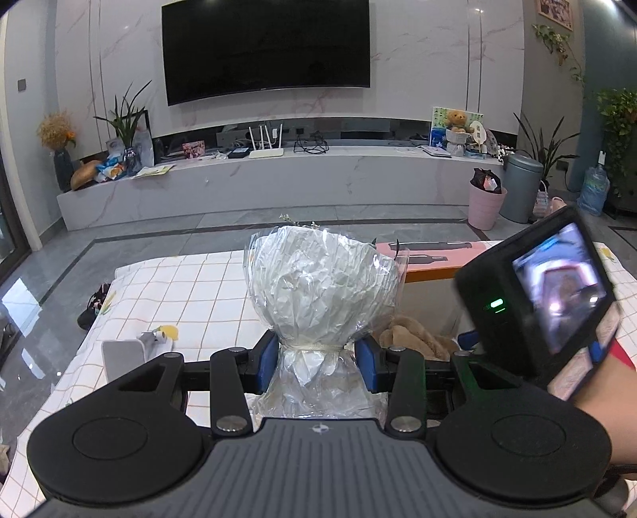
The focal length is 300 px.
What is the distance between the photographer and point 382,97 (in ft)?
5.24

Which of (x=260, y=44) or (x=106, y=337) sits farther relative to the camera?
(x=260, y=44)

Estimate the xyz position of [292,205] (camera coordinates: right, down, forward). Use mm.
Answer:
(-158, -350, 1713)

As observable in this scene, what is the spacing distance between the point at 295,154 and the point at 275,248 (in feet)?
5.23

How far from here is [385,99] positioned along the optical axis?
1602 millimetres

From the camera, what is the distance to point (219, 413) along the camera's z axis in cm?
6.4

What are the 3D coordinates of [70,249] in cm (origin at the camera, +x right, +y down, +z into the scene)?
(-164.4, -11.2, 147.2)

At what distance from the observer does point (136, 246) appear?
4.748ft

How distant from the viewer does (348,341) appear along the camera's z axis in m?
0.12

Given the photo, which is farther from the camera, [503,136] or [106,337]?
[503,136]

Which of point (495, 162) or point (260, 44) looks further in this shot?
point (495, 162)

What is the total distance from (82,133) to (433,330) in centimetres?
247.5

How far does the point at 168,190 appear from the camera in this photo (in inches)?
63.52

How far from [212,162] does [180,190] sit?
259 millimetres

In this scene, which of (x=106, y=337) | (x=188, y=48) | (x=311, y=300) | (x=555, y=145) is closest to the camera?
(x=311, y=300)

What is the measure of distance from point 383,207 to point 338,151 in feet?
1.38

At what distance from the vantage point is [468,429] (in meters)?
0.06

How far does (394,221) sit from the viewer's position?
1563mm

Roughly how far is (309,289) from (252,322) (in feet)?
1.05

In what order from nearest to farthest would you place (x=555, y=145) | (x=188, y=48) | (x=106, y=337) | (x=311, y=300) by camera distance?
(x=311, y=300)
(x=106, y=337)
(x=188, y=48)
(x=555, y=145)

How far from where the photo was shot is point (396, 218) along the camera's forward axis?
158.6 cm

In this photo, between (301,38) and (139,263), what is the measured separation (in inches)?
57.88

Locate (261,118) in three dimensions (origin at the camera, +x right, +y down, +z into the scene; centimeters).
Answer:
(-35.3, -89.7, 165.3)
